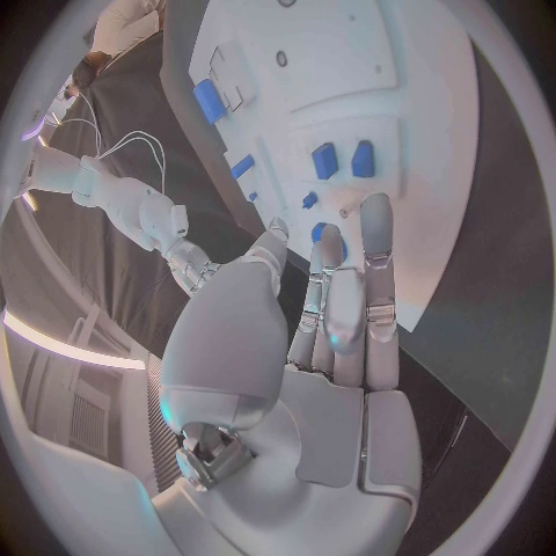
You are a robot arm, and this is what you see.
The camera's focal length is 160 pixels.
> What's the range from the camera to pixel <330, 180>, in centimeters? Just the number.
14.2
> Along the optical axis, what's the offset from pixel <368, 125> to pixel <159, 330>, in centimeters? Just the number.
100.6
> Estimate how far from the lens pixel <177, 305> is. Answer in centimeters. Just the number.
112.7
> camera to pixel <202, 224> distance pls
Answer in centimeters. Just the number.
107.5
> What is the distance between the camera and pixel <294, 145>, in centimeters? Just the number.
15.1
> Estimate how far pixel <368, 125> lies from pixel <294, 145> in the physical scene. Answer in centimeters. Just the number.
9.3
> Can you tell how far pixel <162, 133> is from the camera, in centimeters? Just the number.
64.6
